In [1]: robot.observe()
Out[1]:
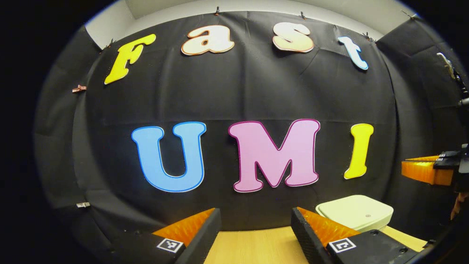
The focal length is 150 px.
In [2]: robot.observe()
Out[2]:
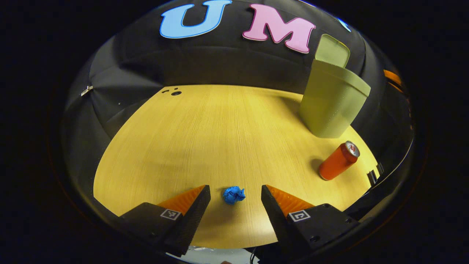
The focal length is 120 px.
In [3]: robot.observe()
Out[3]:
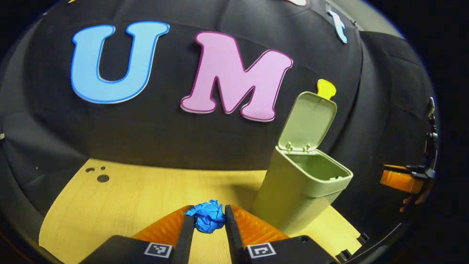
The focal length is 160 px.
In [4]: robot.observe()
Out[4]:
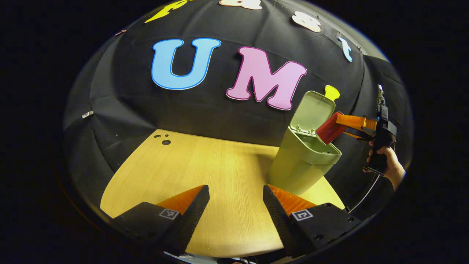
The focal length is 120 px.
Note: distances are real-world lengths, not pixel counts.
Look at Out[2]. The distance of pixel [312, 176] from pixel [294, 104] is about 43.2 cm.
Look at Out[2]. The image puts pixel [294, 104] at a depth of 52.8 cm.
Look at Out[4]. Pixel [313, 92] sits 34.0 cm from the camera.
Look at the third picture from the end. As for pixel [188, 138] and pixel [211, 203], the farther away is pixel [188, 138].
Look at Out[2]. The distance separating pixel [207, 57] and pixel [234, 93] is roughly 25.4 cm.
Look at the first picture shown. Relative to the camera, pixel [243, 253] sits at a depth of 42.4 cm.
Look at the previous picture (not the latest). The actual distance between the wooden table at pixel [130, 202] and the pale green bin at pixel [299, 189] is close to 48.9 cm.
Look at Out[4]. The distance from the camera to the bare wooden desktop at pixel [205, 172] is 47.9 cm.
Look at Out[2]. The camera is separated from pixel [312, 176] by 23.0 cm.
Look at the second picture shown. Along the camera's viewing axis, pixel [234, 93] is 53.0 cm out.
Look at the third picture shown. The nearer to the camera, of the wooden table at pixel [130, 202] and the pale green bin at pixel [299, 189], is the pale green bin.
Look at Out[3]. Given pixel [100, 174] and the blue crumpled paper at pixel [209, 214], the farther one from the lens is pixel [100, 174].
